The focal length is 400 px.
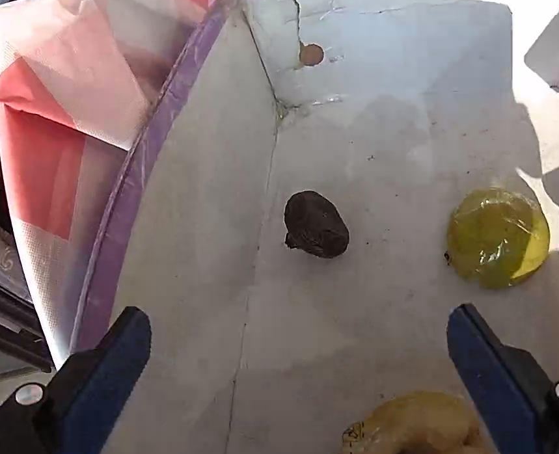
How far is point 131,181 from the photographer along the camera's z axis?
0.155m

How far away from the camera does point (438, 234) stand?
0.721ft

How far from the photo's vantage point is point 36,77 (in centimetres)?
12.2

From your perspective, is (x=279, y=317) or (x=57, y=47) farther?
(x=279, y=317)

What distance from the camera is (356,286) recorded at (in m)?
0.221

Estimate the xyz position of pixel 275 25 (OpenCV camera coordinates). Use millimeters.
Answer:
(-4, -134, 244)

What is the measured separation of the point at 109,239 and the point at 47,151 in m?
0.041

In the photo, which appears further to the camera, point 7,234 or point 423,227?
point 7,234

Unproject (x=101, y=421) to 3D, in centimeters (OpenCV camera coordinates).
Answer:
(-4.0, 4.4, 7.7)

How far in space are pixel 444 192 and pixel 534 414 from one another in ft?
0.619

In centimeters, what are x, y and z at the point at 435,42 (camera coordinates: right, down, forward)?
(10.6, -12.6, 24.0)

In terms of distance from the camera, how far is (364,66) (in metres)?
0.268

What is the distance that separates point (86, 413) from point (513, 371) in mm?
91

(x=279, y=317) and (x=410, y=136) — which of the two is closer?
(x=279, y=317)

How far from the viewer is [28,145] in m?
0.122

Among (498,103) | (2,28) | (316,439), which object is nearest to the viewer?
(2,28)

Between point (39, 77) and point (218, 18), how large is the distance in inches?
4.75

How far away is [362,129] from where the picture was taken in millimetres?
275

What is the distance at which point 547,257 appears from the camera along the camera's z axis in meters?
0.189

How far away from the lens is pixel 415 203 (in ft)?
0.771

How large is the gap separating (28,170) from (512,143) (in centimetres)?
27.0

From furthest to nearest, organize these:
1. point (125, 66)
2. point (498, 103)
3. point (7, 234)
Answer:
point (7, 234), point (498, 103), point (125, 66)

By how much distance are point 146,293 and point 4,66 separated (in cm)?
10.6
